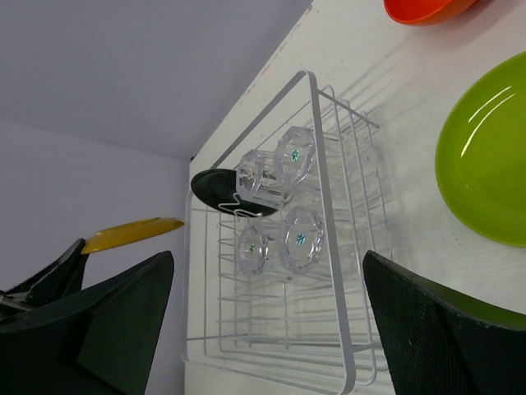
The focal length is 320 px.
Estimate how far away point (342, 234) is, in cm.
41.0
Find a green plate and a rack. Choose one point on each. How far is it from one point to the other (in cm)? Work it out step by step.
Green plate: pixel (481, 148), depth: about 27.4 cm
Rack: pixel (307, 337), depth: about 44.5 cm
Gap in the image plane: about 26.6 cm
Depth gap = 44.5 - 27.4 = 17.1 cm
Straight-line distance = sqrt(gap in the image plane^2 + depth gap^2) = sqrt(26.6^2 + 17.1^2) = 31.6 cm
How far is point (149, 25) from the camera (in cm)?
61.4
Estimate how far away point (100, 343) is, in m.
0.09
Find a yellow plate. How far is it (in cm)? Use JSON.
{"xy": [132, 232], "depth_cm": 38.1}
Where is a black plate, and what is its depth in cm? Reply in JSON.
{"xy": [212, 185], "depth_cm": 50.9}
